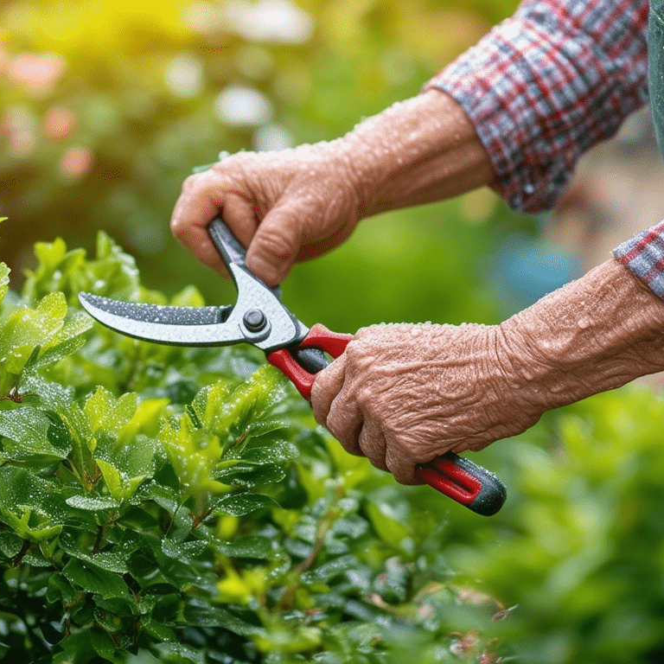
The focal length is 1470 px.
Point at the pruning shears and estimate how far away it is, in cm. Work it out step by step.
Position in the image: (278, 350)
Endpoints: (79, 294), (505, 489)
Size in pixels = √((505 - 79)² + (489 - 294)²) = 469 px
Physical size ≈ 21.1 cm
Distance from the camera = focal length × physical size / size in pixels = 1470 × 21.1 / 469 = 66.1 cm
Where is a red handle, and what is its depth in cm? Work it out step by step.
Position in the image: (433, 471)
Endpoints: (275, 350), (498, 511)
Size in pixels = √((498 - 275)² + (511 - 350)²) = 275 px
Physical size ≈ 11.7 cm
Distance from the camera = focal length × physical size / size in pixels = 1470 × 11.7 / 275 = 62.5 cm
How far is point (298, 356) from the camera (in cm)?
66.5
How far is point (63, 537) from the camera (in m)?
0.569
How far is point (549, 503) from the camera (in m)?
0.449
